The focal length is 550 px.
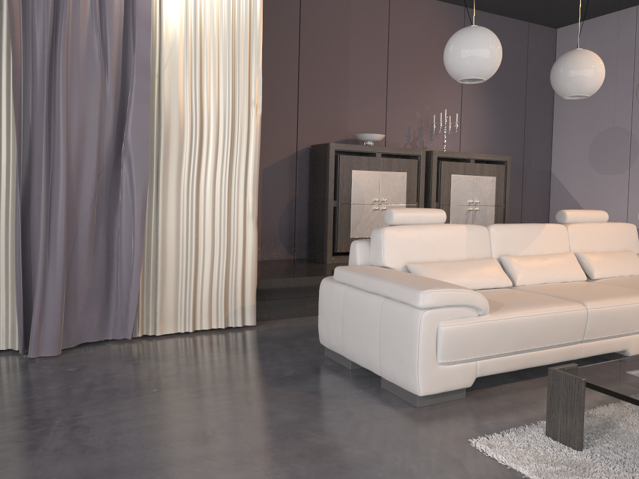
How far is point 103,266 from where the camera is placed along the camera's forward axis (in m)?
3.24

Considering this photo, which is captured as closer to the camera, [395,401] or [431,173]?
[395,401]

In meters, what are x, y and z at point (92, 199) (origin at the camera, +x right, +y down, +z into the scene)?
(-1.29, -0.07, 3.14)

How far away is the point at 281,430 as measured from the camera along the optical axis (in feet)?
7.15

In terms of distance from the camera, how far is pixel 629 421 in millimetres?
2307

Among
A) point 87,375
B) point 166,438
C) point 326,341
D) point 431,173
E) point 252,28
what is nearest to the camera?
point 166,438

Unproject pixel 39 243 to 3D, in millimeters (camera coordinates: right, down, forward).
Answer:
(-1502, 168, 2967)

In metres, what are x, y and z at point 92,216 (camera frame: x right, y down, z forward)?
(-1.29, 0.03, 3.15)

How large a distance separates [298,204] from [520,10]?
3.36 m

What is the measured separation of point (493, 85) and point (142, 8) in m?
4.32

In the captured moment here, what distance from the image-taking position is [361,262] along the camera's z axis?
10.4 ft

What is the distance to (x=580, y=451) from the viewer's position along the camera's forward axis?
2023 mm

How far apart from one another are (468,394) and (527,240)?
1356mm

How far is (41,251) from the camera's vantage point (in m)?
2.97

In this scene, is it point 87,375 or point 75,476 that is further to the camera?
point 87,375

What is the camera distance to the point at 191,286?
3.55m

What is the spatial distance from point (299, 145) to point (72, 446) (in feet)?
11.7

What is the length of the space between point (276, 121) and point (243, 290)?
6.20 feet

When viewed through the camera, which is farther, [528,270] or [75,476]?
[528,270]

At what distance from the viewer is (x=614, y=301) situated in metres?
3.00

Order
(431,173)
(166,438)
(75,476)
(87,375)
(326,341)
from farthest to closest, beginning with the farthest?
(431,173) → (326,341) → (87,375) → (166,438) → (75,476)

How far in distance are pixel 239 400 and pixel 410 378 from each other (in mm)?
769

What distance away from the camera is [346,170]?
495 cm
